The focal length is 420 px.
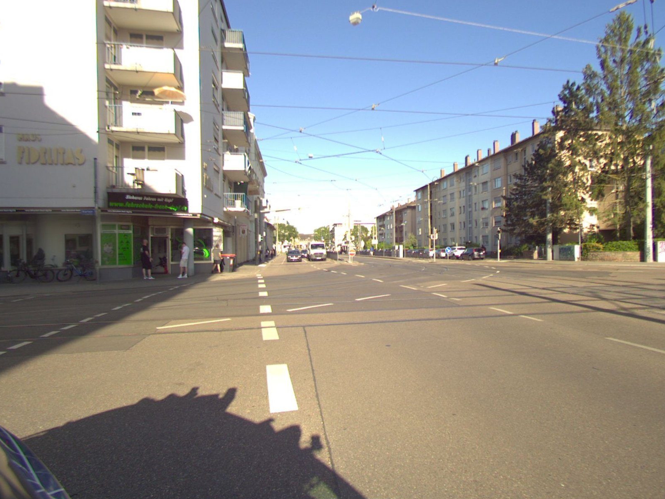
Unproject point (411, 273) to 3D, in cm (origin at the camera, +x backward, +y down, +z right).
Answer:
(-2102, 120, 406)

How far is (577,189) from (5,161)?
4164 cm

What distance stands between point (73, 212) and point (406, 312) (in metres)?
16.4

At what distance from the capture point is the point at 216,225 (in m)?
27.6

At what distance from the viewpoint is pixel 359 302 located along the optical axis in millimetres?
10120

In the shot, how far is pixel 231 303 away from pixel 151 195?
39.9 feet

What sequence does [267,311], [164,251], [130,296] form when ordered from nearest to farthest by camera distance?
[267,311], [130,296], [164,251]

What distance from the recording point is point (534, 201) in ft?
142

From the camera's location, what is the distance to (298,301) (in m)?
11.0

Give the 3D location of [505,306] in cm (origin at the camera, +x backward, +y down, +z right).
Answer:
(-916, 123, 389)

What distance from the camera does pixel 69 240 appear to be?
65.4ft

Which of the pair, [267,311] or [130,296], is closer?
[267,311]

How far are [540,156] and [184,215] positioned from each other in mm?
37929

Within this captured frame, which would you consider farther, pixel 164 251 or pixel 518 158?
pixel 518 158

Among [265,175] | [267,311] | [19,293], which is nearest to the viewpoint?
[267,311]

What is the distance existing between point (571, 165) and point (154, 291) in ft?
126

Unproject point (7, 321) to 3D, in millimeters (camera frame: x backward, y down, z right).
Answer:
(-8712, 1409, -6536)

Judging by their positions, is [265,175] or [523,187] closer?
[523,187]

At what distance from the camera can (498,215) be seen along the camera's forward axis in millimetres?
59699

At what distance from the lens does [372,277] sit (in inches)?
741

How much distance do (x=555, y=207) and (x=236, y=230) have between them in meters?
30.1

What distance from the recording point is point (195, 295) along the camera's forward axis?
12.7 m

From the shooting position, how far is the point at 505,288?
12.3m
